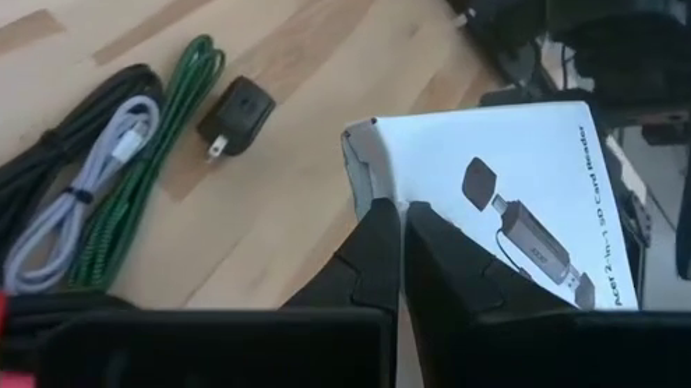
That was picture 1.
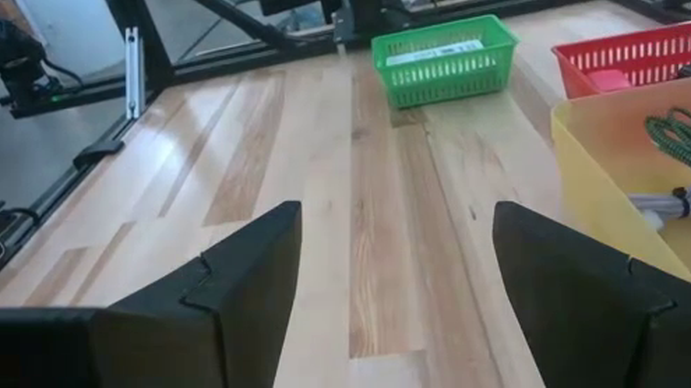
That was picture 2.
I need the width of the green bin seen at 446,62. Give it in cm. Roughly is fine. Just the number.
14
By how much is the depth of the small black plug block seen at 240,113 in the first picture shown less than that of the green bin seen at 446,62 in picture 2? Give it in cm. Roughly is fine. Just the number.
19
